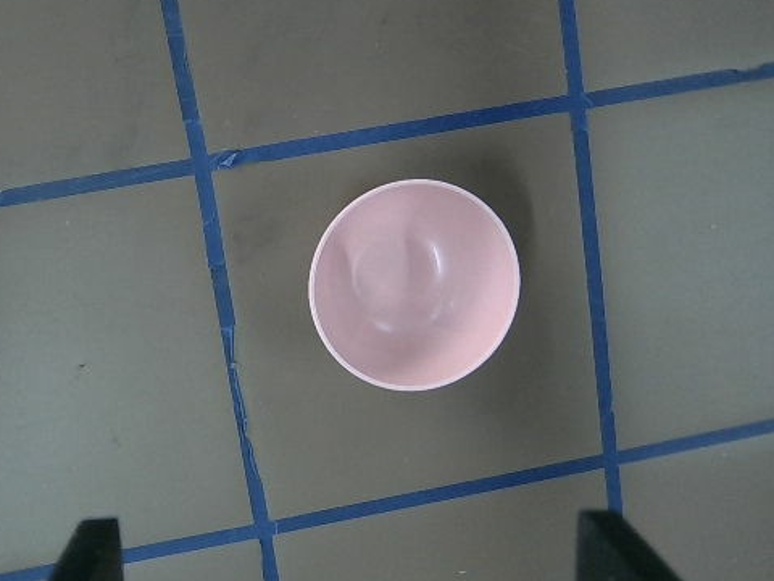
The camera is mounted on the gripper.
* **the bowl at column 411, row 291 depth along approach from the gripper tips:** 310 millimeters
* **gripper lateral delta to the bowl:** right: 62 millimeters
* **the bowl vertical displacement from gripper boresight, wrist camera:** up: 8 millimeters
